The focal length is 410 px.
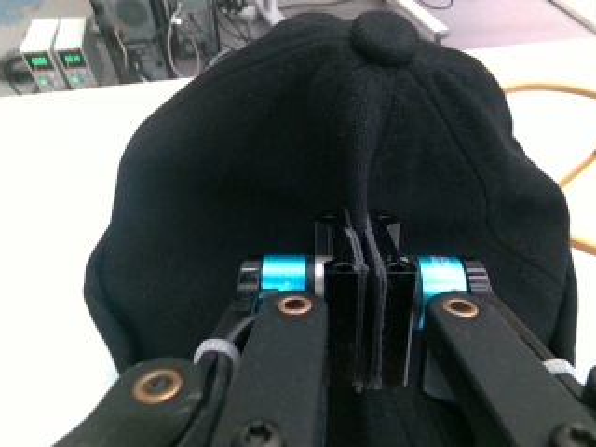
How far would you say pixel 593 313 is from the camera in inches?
6.94

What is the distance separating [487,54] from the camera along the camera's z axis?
1.081 ft

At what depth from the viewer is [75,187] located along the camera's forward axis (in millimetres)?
228

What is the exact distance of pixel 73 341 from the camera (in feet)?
0.56

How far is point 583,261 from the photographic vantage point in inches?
7.65

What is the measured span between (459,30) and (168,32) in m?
1.26

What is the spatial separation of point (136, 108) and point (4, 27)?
6.011 feet

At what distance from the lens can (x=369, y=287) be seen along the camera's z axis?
8.4 centimetres

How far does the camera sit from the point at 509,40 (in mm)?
1738

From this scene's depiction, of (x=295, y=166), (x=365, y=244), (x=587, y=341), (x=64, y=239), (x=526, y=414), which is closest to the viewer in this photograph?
(x=526, y=414)

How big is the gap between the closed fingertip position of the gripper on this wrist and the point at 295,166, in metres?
0.03

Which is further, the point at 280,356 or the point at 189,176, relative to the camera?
the point at 189,176

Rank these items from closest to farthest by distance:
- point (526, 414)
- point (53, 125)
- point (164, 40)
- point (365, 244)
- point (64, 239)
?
point (526, 414) → point (365, 244) → point (64, 239) → point (53, 125) → point (164, 40)

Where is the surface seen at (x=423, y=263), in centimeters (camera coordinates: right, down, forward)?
(2.7, 0.9, 8.5)

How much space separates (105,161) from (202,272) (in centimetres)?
14.9

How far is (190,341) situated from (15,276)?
112 mm

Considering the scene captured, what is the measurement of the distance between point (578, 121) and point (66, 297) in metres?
0.32

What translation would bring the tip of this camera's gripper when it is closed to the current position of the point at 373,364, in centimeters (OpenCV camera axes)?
(0.2, 2.3, -2.7)

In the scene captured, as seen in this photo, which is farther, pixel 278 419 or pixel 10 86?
pixel 10 86

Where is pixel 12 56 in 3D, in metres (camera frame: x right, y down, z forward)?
(-0.993, -0.580, 1.441)

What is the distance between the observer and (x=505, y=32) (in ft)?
5.83

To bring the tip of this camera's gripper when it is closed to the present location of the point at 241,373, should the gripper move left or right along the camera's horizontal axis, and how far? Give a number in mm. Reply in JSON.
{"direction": "left", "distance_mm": 22}

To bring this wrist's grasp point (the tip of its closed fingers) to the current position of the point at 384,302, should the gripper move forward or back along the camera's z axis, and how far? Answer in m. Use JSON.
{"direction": "back", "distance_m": 0.031}

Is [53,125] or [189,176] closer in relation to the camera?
[189,176]

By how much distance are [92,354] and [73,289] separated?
0.114 feet

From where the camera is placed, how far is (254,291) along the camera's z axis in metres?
0.08

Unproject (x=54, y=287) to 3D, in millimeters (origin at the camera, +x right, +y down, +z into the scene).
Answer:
(-110, 29, 187)
